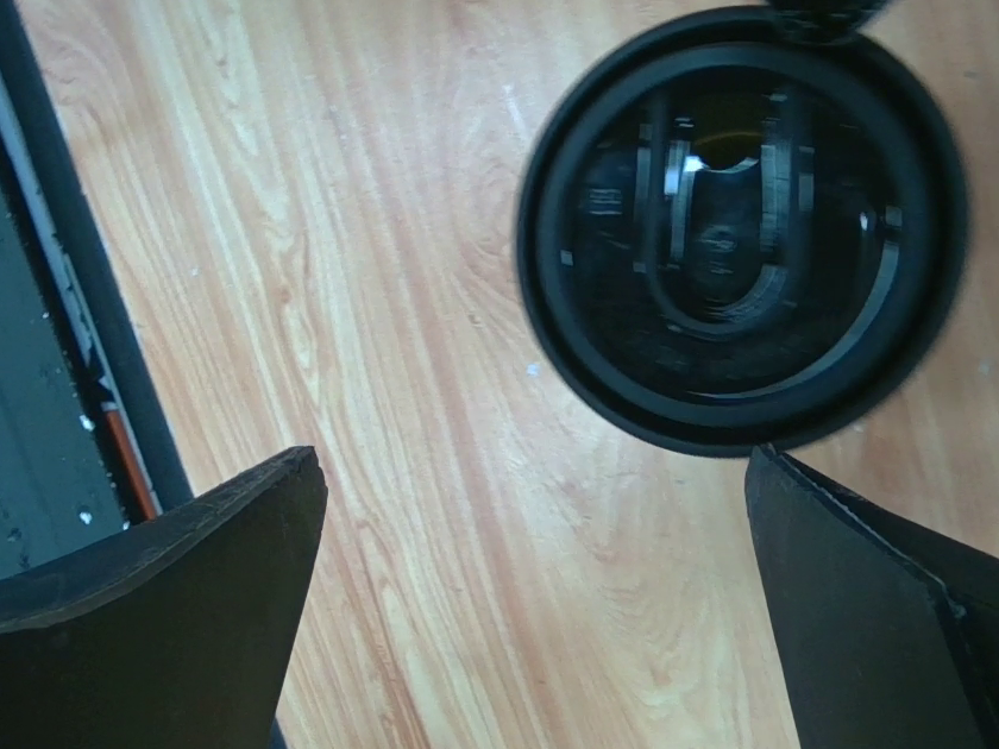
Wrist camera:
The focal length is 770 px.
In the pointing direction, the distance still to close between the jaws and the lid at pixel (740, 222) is 3.1 centimetres.
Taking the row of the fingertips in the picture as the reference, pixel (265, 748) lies below it.
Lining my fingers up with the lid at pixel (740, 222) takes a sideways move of 3.9 centimetres to the right.
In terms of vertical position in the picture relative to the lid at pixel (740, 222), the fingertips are further down.
